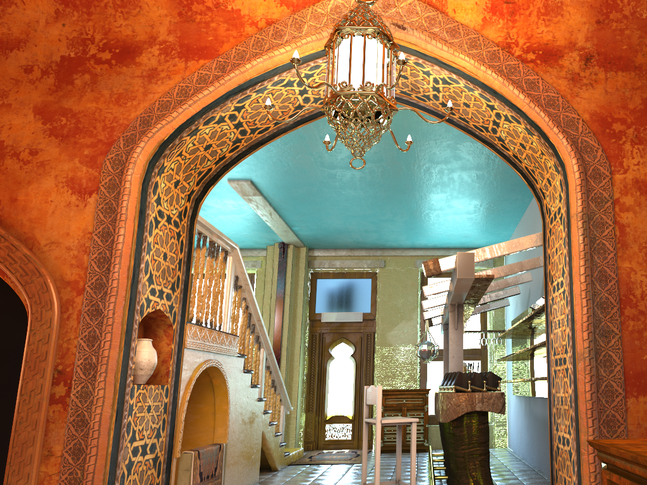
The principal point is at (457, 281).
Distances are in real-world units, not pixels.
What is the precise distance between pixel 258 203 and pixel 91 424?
5.72m

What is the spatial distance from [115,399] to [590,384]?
11.9ft

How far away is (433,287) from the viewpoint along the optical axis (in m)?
6.93

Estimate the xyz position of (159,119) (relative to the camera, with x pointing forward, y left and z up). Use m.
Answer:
(4.49, 2.47, 1.35)

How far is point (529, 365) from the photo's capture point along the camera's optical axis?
9.02 m

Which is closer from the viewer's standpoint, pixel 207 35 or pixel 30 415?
pixel 30 415

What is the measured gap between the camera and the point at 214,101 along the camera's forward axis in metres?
4.65

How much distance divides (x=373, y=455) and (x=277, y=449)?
97.8 inches

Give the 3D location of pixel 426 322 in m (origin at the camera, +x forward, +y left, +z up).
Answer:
(9.07, 0.43, -0.70)

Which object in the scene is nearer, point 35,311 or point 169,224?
point 35,311

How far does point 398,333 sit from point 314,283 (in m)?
2.25

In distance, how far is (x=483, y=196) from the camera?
9064 millimetres

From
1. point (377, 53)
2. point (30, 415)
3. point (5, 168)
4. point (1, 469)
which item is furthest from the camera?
point (1, 469)

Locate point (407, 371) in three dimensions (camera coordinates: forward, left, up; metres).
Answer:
(11.86, 0.97, -2.00)

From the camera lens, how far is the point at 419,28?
469 cm

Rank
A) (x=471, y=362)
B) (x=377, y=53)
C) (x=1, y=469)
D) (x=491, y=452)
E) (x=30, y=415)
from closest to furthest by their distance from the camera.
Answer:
1. (x=377, y=53)
2. (x=30, y=415)
3. (x=1, y=469)
4. (x=491, y=452)
5. (x=471, y=362)

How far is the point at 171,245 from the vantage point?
498cm

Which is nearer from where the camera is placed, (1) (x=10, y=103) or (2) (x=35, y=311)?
(2) (x=35, y=311)

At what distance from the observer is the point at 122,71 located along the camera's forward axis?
4568 mm

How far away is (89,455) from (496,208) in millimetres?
7178

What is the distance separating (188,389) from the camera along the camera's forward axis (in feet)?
17.6

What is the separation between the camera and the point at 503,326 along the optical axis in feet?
39.8

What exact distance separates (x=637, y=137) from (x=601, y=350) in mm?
1885
